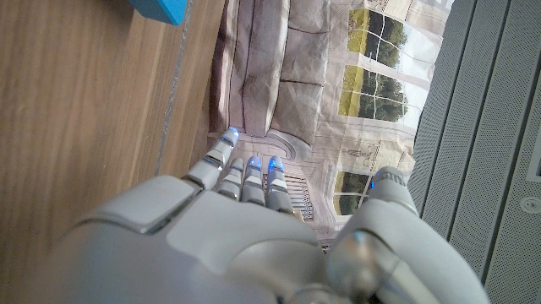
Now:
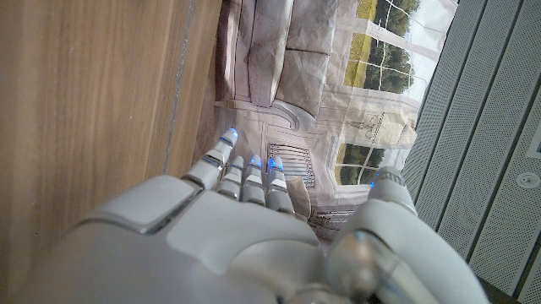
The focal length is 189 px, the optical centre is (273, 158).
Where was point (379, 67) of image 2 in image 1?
[373, 96]
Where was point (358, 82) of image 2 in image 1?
[353, 111]
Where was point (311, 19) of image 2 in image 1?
[304, 53]
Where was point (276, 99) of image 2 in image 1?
[271, 128]
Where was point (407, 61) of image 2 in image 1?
[400, 90]
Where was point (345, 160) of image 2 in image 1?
[343, 189]
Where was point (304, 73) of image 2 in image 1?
[299, 103]
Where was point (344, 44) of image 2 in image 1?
[337, 75]
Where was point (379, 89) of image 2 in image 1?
[374, 117]
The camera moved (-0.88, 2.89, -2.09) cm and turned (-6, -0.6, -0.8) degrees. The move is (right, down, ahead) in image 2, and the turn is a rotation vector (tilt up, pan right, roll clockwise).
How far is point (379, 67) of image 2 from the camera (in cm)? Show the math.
In image 1: (373, 96)
Lens distortion: small, but non-square pixels can throw off triangulation
Depth by eye ≈ 63.1 cm
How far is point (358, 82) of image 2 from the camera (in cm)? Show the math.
In image 1: (353, 111)
Lens distortion: small
Corrected for the turn = (353, 111) rotated by (6, 0.6, 0.8) degrees = (359, 90)
Disparity in y = 90 - 82 = 8 px, too small to triangulate
Depth by eye ≈ 63.0 cm
